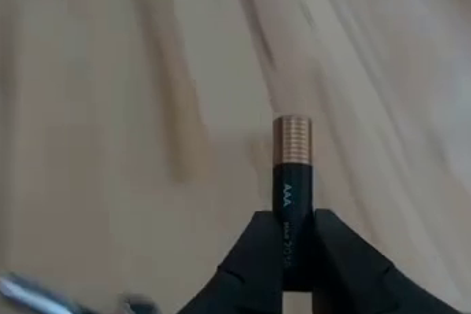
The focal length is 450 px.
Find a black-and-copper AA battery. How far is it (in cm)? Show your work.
Pixel: (292, 128)
Endpoints: (293, 115), (293, 290)
Apparent size = 290 − 115 = 175 px
Actual size ≈ 4.2 cm
Distance = focal length × actual size / apparent size = 450 × 4.2 / 175 = 10.8 cm
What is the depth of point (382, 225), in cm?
22.3
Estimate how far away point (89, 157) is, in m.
0.213
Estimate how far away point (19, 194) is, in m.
0.195
